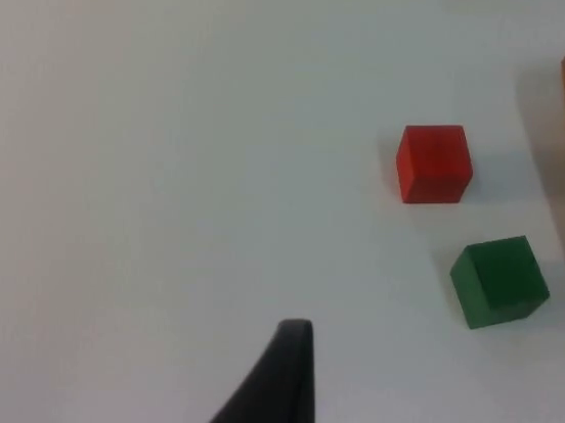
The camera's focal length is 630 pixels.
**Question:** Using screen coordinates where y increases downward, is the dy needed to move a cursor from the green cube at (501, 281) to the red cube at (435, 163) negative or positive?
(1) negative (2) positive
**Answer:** (1)

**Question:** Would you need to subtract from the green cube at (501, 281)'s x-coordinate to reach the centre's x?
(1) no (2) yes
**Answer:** (2)

